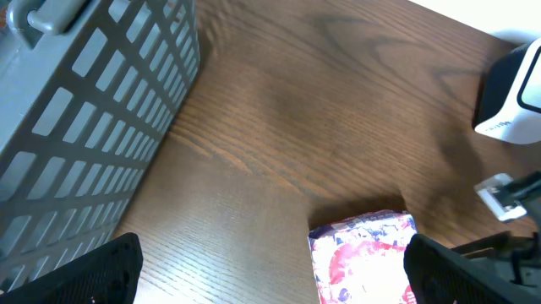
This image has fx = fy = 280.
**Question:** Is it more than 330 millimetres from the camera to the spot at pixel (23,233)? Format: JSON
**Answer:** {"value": false}

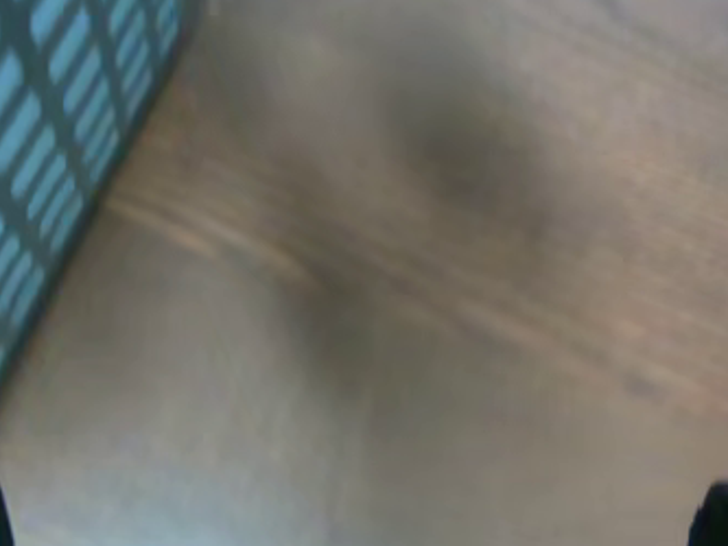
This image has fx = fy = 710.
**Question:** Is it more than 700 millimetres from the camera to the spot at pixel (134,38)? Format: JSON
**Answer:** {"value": false}

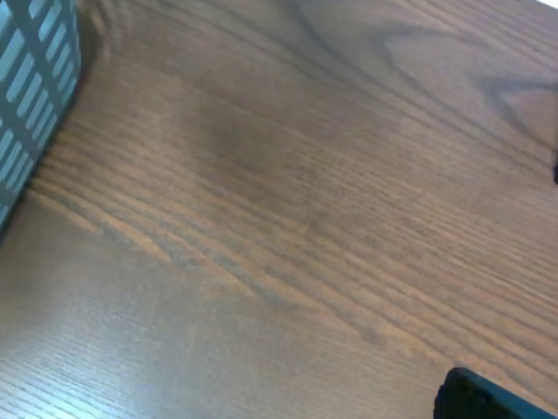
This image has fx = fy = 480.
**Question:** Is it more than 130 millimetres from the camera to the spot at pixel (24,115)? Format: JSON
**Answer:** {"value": true}

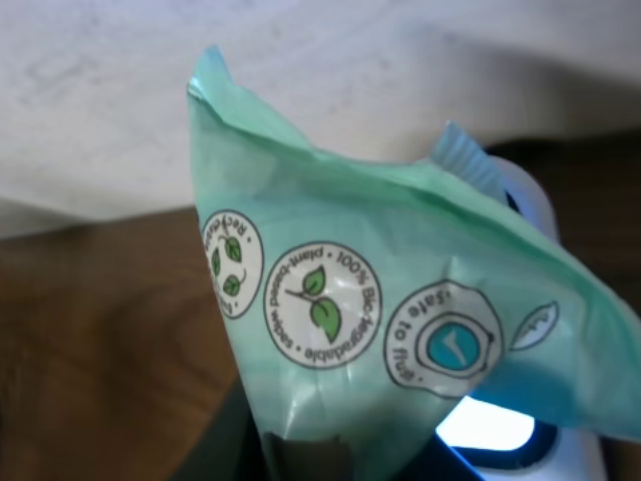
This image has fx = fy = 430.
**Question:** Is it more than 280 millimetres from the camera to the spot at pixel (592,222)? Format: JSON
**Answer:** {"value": false}

